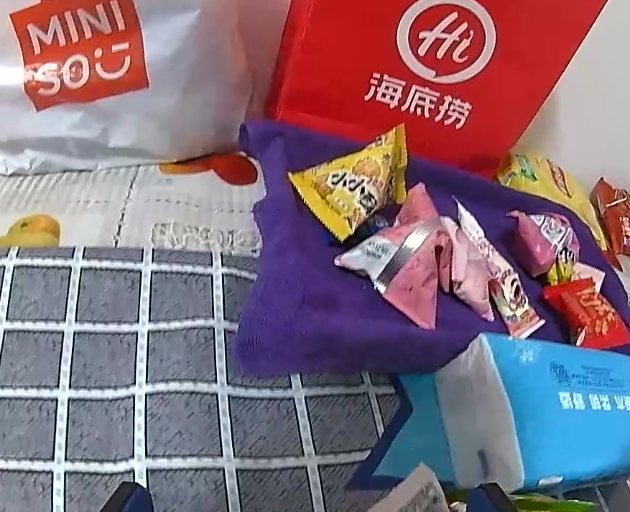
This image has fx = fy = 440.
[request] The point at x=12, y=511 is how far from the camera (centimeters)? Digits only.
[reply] 14.1
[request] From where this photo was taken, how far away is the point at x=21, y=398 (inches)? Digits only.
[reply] 7.1
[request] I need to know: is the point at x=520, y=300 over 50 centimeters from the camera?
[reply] no
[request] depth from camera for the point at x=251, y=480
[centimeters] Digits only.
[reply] 18.7
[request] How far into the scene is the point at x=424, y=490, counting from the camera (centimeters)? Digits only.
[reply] 16.5
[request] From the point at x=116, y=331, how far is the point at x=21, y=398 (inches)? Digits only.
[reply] 2.6
